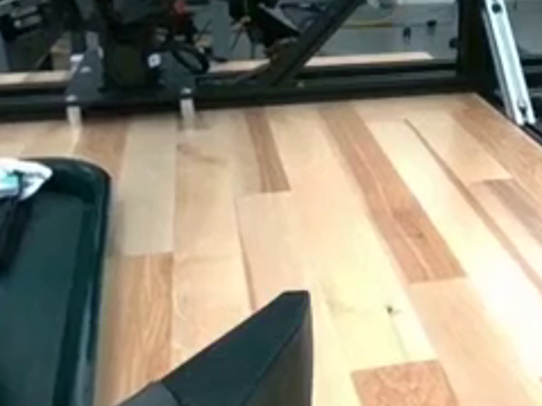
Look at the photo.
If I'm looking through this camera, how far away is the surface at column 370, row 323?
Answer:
40.4cm or so.
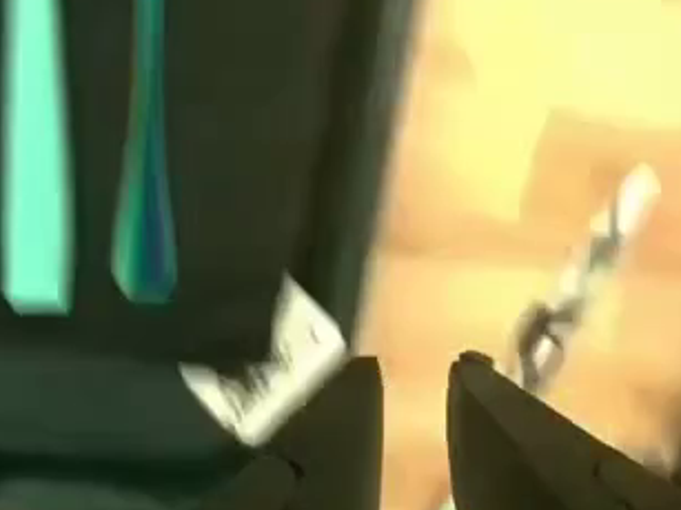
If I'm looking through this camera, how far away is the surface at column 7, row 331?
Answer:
24.8cm or so.
